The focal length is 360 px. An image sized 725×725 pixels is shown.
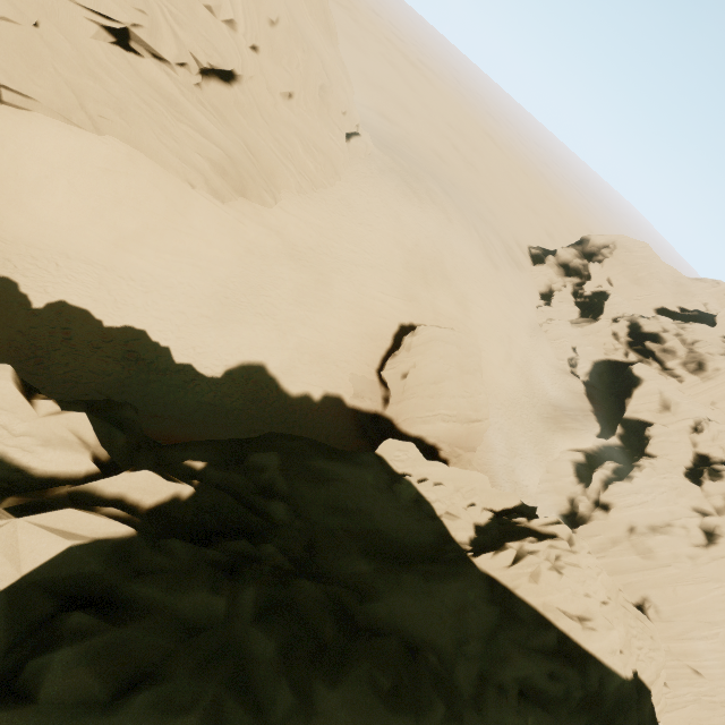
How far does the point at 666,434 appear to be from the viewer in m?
37.2

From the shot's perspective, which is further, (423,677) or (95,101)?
(95,101)

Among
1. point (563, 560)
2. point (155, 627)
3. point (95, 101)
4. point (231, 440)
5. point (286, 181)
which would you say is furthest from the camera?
point (286, 181)

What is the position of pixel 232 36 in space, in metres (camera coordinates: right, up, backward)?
(-7.68, 19.29, -21.47)

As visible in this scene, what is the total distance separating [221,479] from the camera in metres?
8.70

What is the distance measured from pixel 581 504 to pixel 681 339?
3231 centimetres

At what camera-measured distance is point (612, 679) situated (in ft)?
36.0

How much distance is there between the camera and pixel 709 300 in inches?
2404

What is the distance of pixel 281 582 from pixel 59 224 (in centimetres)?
2088

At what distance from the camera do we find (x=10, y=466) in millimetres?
5652

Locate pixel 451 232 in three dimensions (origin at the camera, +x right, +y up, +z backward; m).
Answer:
(10.49, 15.31, -42.78)

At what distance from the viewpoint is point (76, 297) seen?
17.9m

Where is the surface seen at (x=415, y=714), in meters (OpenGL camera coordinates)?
(1.13, -7.55, -7.78)

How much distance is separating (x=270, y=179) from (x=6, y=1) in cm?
1394

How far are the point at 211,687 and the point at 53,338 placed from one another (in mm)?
17723

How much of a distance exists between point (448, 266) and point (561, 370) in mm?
24008

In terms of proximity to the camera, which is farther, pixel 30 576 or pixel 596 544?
pixel 596 544

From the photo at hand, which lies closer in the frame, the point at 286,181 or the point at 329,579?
the point at 329,579

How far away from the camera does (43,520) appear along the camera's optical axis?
4883 millimetres

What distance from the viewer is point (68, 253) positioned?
60.4 ft

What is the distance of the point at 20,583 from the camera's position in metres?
4.47

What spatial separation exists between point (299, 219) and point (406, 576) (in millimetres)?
24703

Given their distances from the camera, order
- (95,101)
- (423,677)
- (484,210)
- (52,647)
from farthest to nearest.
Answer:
(484,210), (95,101), (423,677), (52,647)
